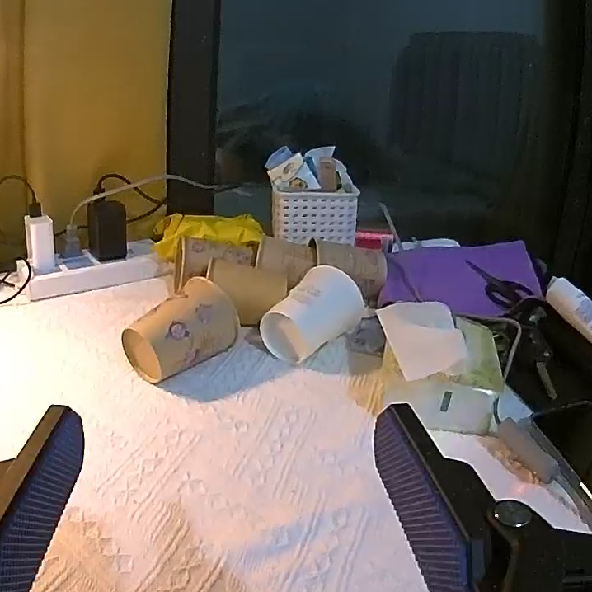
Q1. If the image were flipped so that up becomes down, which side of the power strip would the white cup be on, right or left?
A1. right

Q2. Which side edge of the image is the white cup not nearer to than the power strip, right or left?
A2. left

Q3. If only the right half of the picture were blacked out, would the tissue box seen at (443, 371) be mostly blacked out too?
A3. yes

